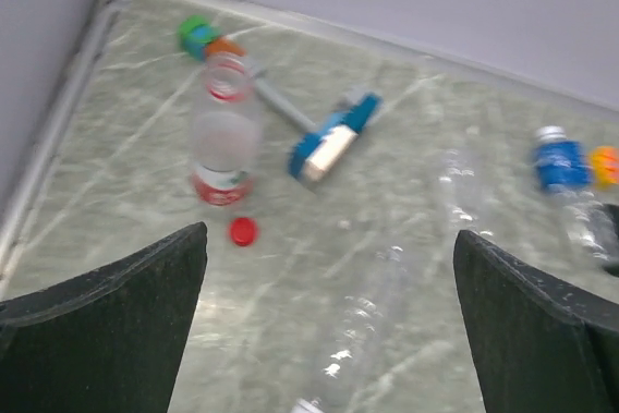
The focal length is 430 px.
In image terms, is the needed movement of the label to the left or to the right to align it with the gripper?
1: left
2: right
2: right
Which of the bottle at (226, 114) and the red cap at (243, 227) is the closer one to the gripper's fingertips?
1: the red cap
2: the bottle
2: the bottle
Picture-wise, does getting the bottle to the label require moving it down or up?
1: down
2: up
1: down
